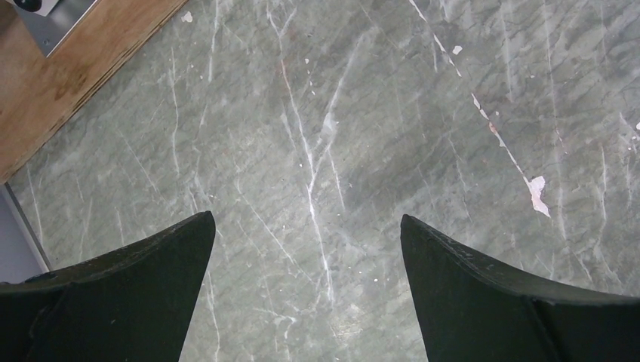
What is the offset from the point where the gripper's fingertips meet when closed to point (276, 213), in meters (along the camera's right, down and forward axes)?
(-0.035, 0.012, 0.168)

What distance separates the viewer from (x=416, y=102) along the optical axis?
0.276 meters

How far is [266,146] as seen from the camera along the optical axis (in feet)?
1.032

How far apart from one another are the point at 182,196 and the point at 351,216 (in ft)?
0.594

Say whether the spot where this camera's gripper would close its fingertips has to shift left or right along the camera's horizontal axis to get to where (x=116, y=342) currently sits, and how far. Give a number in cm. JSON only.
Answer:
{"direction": "left", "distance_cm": 4.4}

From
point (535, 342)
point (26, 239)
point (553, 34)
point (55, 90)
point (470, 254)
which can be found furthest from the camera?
point (26, 239)

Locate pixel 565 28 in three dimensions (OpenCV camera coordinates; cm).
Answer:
(18.6, -11.7, 24.3)

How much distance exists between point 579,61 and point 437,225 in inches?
6.43

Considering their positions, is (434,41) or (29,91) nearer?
(434,41)

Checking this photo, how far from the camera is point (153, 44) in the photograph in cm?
33.9

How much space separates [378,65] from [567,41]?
14.2 cm

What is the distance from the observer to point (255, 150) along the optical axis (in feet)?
1.043

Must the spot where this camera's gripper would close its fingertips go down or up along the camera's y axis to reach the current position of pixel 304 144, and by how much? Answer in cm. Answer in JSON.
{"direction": "up", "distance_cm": 5.3}

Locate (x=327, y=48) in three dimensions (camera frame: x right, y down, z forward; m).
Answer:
(0.008, -0.121, 0.292)

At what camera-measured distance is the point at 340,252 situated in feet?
0.997

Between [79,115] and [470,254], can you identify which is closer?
[470,254]

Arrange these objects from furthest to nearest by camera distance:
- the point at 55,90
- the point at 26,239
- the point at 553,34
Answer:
1. the point at 26,239
2. the point at 55,90
3. the point at 553,34

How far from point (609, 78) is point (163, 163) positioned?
1.315 ft

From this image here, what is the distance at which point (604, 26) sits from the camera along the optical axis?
0.778ft

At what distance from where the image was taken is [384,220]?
291 millimetres

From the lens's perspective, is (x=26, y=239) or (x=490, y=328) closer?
(x=490, y=328)

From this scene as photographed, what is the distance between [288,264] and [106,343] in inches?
9.78

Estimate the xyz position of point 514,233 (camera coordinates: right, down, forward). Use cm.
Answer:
(15.9, 4.1, 26.4)

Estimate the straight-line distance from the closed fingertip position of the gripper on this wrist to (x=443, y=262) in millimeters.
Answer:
67

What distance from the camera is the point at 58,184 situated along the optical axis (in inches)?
15.33

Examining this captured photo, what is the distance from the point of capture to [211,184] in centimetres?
33.4

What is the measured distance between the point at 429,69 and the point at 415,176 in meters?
0.090
